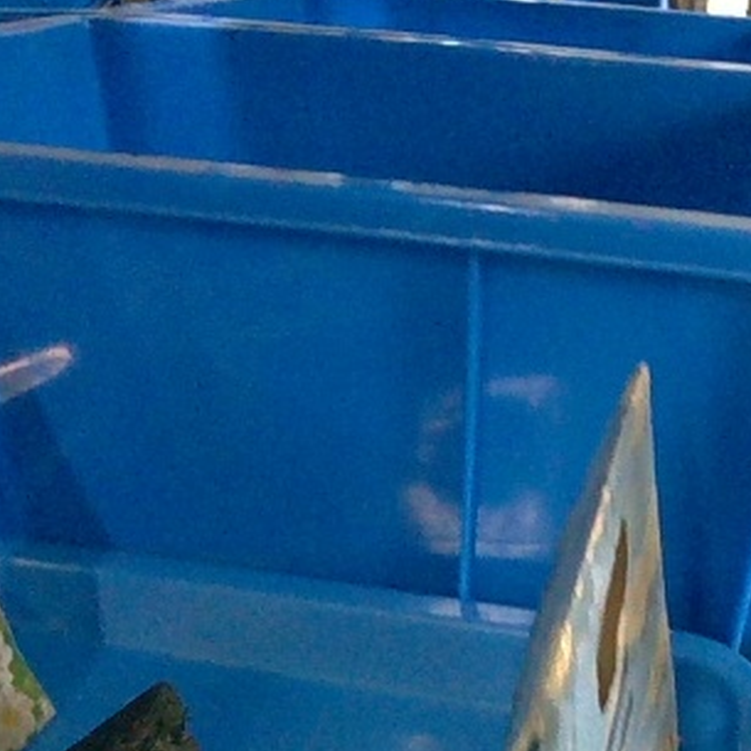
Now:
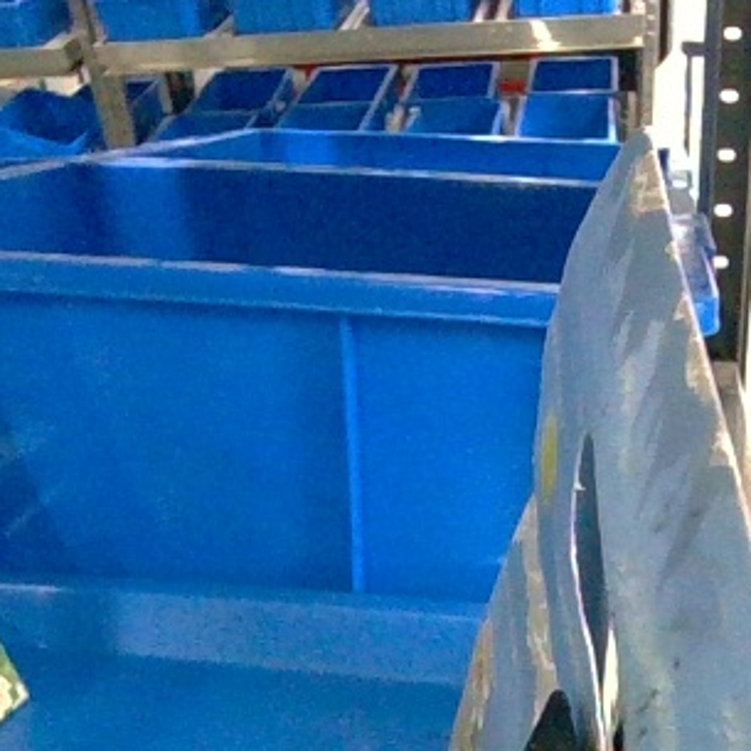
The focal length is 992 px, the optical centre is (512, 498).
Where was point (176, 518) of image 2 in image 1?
[234, 492]
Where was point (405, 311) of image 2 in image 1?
[553, 244]
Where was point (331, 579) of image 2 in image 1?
[428, 574]
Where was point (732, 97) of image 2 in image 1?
out of view
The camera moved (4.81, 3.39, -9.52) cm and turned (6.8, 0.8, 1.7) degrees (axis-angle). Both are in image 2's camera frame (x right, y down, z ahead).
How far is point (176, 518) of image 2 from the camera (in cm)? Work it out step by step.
Match in image 1: (234, 492)
Lens distortion: small
Without the rotation = (234, 492) rotated by (-6.8, -0.8, -1.7) degrees = (219, 619)
Disparity in y = 619 − 518 = 101 px
Pixels from centre = 619 − 498 = 121 px
Depth = (focal length × move down − pixels from centre × move ahead) / disparity = (992 × 3.39 − 121 × (-9.52)) / 101 = (3362.88 − (-1151.92)) / 101 = 4514.8 / 101 = 44.7 cm
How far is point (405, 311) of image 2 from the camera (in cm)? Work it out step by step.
Match in image 1: (553, 244)
Lens distortion: small
Without the rotation = (553, 244) rotated by (-6.8, -0.8, -1.7) degrees = (533, 366)
Disparity in x = 533 − 405 = 128 px
Pixels from centre = 533 − 512 = 21 px
Depth = (focal length × move right − pixels from centre × move ahead) / disparity = (992 × 4.81 − 21 × (-9.52)) / 128 = (4771.52 − (-199.92)) / 128 = 4971.44 / 128 = 38.8 cm
